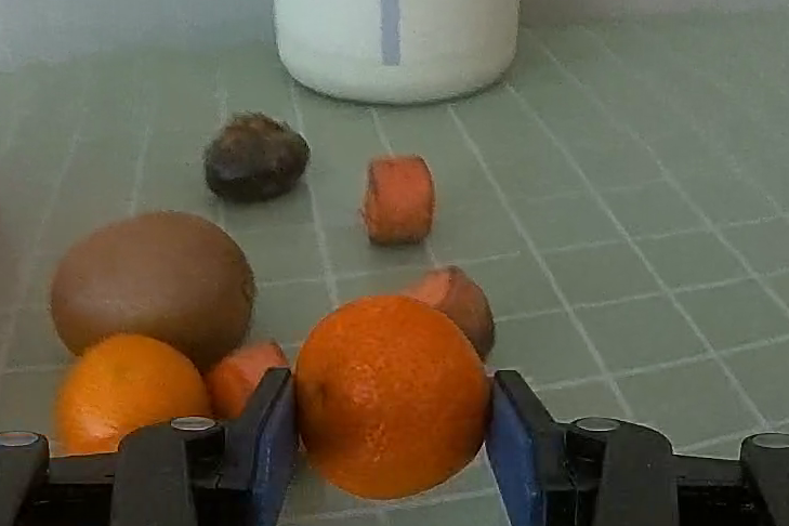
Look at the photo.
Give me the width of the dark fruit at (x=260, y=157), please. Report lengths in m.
0.037 meters
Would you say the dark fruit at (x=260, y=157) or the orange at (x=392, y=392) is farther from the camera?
The dark fruit
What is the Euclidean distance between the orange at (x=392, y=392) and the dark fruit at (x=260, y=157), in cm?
20.1 centimeters
